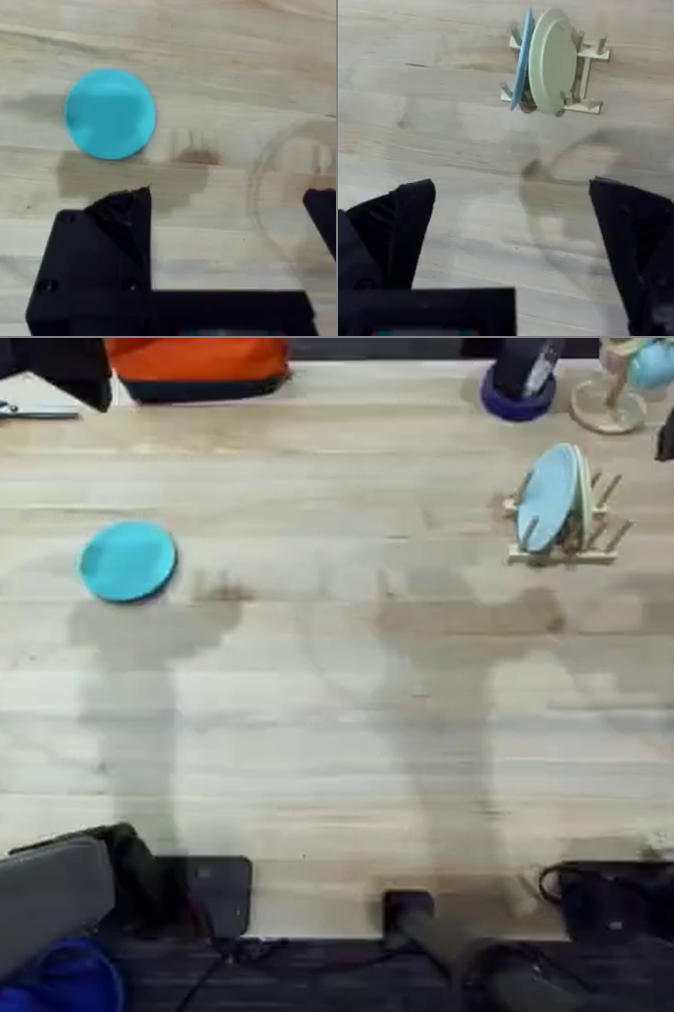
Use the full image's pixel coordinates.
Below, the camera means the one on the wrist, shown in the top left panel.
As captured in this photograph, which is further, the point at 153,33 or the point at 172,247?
the point at 172,247

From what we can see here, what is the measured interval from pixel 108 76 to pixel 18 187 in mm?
181

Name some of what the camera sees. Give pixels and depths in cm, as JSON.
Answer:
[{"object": "plate", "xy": [109, 114], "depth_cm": 43.3}]

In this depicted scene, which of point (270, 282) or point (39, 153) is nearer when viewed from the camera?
point (39, 153)

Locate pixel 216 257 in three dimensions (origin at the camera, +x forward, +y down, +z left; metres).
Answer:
(0.495, 0.129, -0.069)

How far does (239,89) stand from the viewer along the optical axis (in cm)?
48.2

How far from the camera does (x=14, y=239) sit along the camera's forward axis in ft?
1.377

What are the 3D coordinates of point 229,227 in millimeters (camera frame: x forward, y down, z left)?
(496, 86, -88)

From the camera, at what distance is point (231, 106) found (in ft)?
1.579

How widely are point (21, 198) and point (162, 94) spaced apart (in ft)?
0.743

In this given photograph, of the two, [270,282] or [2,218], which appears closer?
[2,218]

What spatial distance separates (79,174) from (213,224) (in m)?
0.201

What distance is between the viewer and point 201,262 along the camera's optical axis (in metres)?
0.490

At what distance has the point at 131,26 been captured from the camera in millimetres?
437

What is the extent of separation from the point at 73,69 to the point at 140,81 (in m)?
0.085

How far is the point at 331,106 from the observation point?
0.523 m

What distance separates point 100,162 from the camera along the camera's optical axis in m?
0.440

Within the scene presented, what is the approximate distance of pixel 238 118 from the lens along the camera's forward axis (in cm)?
48.6
